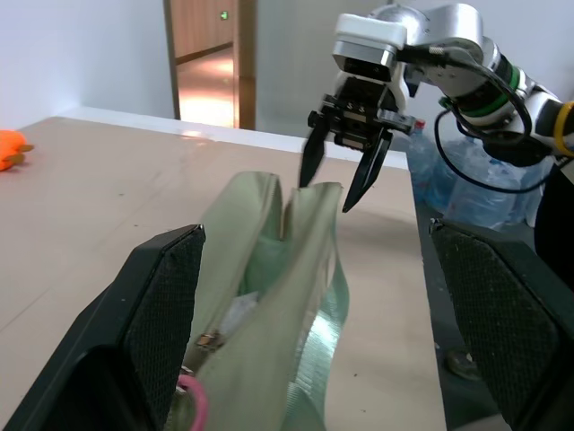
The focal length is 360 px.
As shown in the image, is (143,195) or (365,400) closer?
(365,400)

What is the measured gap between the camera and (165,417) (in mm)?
71

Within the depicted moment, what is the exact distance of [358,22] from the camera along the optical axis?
0.757 feet

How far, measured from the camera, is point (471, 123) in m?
0.366

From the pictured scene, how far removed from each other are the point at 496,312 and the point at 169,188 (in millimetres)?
517

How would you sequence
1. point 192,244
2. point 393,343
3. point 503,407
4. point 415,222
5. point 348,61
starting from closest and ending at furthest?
point 503,407
point 192,244
point 348,61
point 393,343
point 415,222

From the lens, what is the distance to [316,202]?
25.2 centimetres

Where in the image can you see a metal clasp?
(207,339)

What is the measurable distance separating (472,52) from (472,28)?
2.0cm

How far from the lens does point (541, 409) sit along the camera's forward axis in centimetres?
6.2

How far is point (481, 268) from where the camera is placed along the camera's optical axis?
0.253 feet

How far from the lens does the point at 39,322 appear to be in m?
0.312

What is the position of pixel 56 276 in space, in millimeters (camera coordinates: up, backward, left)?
(-65, -361, 242)

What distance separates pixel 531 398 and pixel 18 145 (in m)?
0.693

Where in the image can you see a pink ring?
(193, 405)

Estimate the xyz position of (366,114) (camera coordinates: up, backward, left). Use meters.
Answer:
(0.083, -0.299, -0.064)

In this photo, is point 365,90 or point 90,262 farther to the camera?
point 90,262

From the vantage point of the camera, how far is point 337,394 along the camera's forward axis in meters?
0.278

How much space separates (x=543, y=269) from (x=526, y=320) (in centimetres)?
1.1
